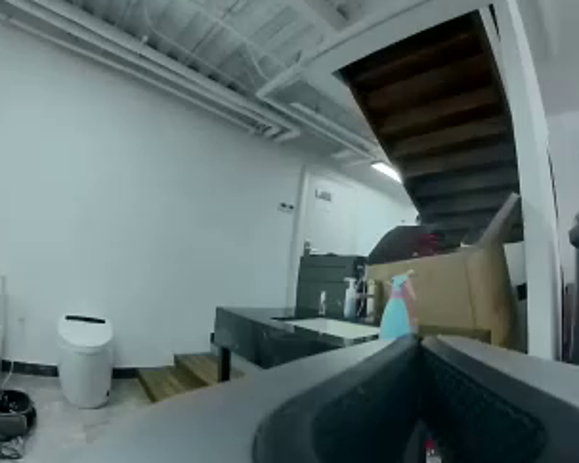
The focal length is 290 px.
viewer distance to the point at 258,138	3.28 meters
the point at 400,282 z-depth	0.70 meters
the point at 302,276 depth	1.99 meters
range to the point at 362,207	4.20 meters
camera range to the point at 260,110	2.83 meters
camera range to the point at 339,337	0.83 meters
